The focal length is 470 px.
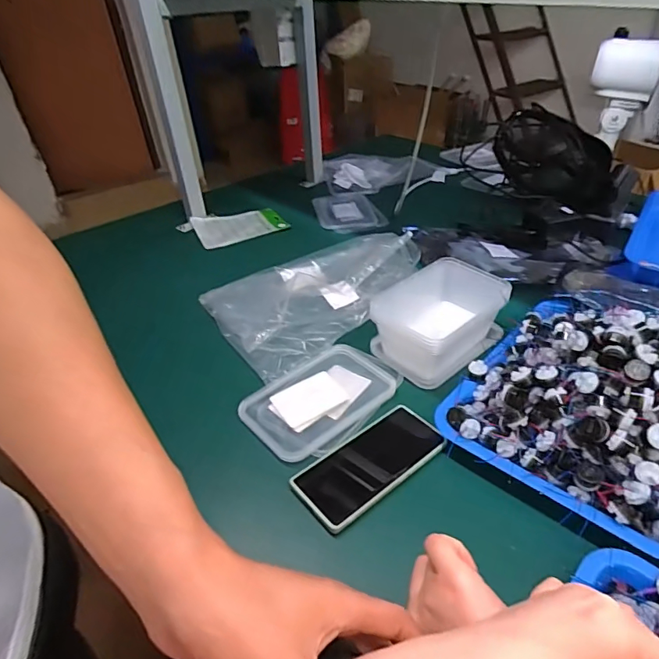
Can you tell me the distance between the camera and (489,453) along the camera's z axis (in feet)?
1.451

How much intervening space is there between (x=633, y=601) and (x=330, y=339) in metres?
0.423

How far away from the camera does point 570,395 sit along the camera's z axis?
0.433 meters

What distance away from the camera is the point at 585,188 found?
2.958 feet

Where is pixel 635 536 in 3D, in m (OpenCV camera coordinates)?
(0.259, 0.175, 0.370)

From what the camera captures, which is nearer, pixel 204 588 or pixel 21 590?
pixel 204 588

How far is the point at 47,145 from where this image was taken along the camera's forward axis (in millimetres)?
2051

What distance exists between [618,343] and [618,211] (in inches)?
21.07

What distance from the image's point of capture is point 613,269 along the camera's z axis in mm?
778

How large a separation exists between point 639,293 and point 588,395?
322 mm

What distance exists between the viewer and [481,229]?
0.867m

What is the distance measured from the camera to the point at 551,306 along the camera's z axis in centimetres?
62.2

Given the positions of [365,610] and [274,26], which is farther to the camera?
[274,26]

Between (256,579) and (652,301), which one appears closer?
(256,579)

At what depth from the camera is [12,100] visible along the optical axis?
2037 millimetres

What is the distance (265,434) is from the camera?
0.515m

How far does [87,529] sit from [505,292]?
1.655 ft

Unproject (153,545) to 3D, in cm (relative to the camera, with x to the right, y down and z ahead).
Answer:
(-8.1, 10.0, 21.8)

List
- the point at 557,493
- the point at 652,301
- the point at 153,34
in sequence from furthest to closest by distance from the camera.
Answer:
the point at 153,34, the point at 652,301, the point at 557,493

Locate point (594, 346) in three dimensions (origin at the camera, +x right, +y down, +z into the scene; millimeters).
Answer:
(269, 17, 454)

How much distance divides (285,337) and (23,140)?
6.631 ft

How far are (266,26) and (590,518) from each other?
3.354 ft

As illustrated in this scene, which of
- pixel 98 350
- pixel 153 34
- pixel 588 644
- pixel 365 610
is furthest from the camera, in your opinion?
pixel 153 34
